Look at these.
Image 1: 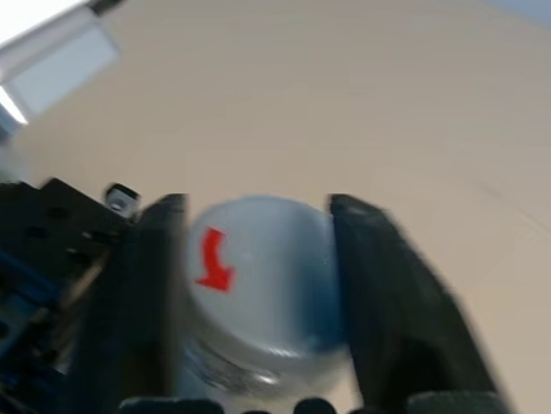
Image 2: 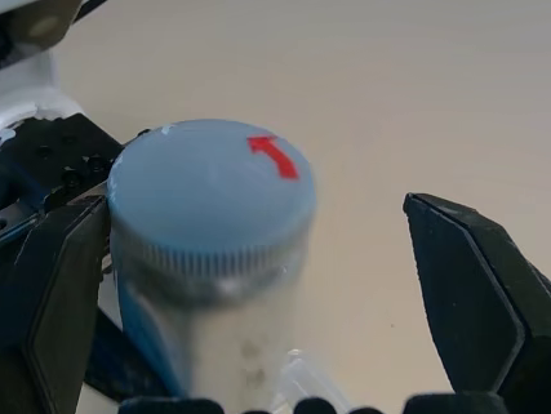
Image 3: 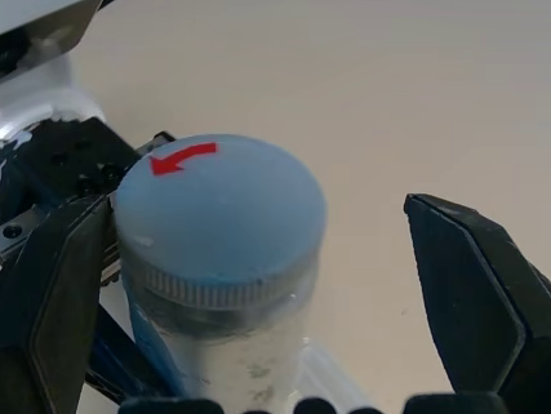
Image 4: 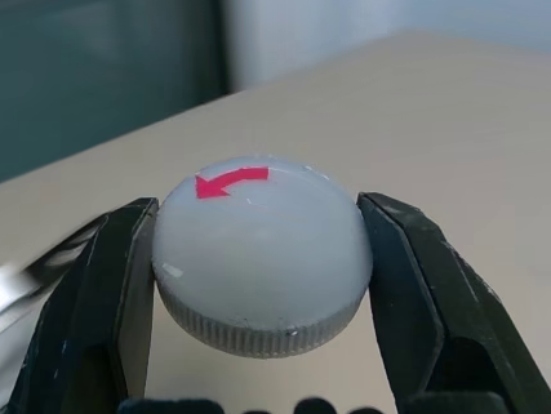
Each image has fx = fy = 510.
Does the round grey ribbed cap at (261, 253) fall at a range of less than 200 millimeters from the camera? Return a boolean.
true
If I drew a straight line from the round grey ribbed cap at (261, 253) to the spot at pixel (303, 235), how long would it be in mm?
11
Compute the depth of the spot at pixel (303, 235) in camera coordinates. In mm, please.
115
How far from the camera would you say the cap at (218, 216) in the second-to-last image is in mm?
128
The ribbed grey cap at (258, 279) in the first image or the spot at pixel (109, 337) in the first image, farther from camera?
ribbed grey cap at (258, 279) in the first image
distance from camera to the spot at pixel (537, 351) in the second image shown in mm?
81
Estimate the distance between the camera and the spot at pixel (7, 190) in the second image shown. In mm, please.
170
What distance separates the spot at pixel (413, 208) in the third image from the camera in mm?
127
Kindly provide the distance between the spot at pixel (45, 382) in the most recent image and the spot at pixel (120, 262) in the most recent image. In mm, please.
27
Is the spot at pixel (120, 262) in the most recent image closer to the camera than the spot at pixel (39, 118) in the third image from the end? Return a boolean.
true
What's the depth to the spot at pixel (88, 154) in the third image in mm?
181
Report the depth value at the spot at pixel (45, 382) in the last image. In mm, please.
70
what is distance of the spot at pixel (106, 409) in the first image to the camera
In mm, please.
72
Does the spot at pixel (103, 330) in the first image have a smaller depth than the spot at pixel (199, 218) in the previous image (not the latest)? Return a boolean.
true
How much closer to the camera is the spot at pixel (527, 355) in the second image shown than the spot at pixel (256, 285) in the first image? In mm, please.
41
